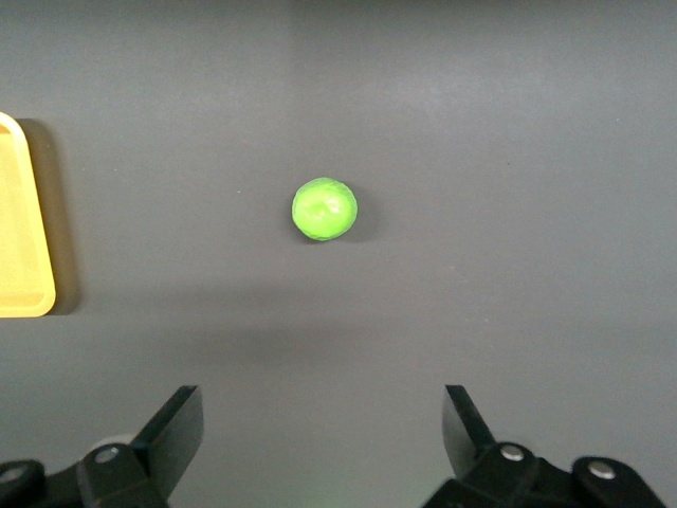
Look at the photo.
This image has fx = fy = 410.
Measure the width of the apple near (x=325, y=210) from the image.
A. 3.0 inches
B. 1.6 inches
A
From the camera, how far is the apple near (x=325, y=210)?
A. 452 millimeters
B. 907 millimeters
A
